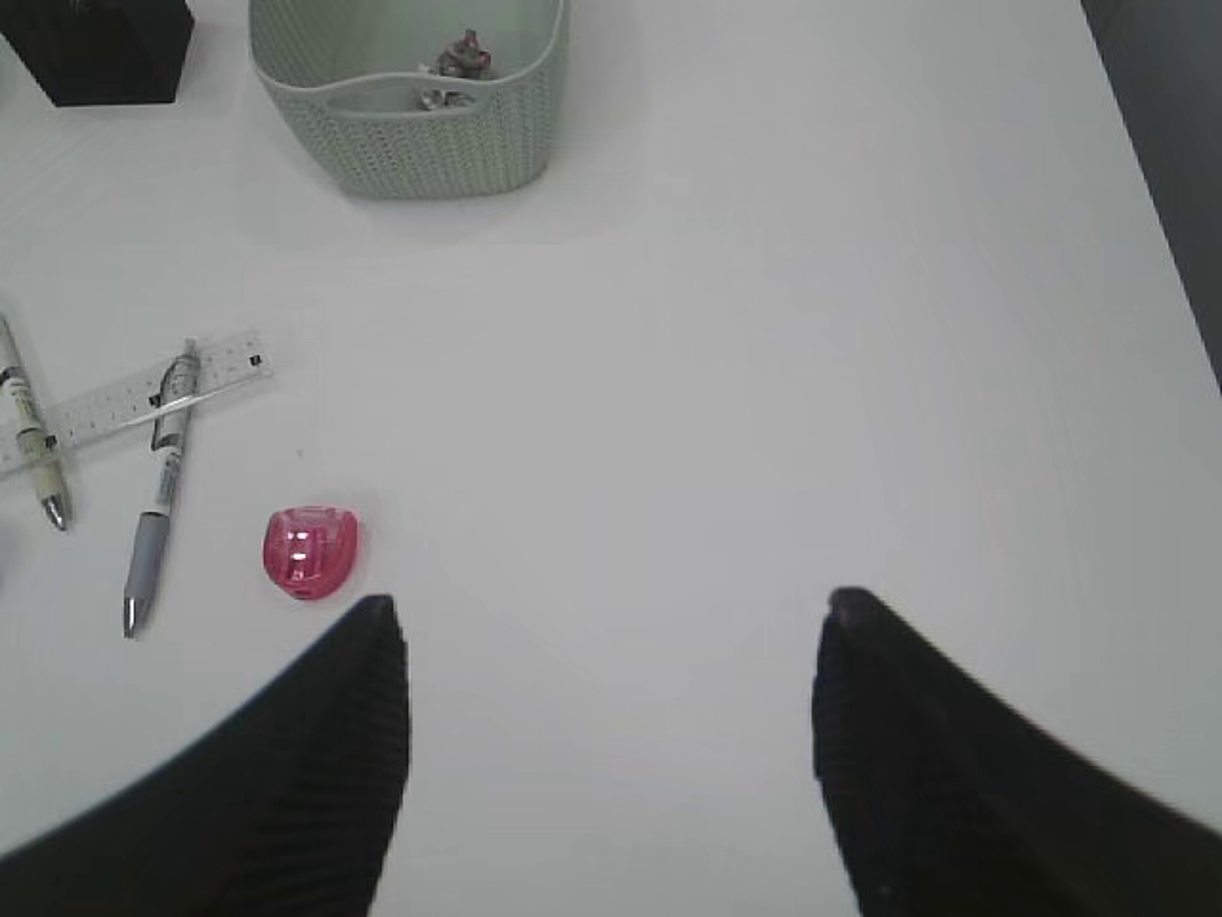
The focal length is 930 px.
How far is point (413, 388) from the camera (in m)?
0.47
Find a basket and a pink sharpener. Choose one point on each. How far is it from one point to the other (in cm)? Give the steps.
Basket: pixel (413, 142), depth: about 46.4 cm
Pink sharpener: pixel (308, 553), depth: about 41.1 cm
Difference in the image plane: about 19.8 cm
Depth difference = 46.4 - 41.1 = 5.3 cm
Distance = sqrt(difference in the image plane^2 + depth difference^2) = sqrt(19.8^2 + 5.3^2) = 20.5 cm
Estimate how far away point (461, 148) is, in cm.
47.0
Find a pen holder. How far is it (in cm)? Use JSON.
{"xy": [96, 50], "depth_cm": 52.3}
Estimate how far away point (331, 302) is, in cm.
49.2
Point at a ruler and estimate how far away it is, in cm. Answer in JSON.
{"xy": [115, 404], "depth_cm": 46.1}
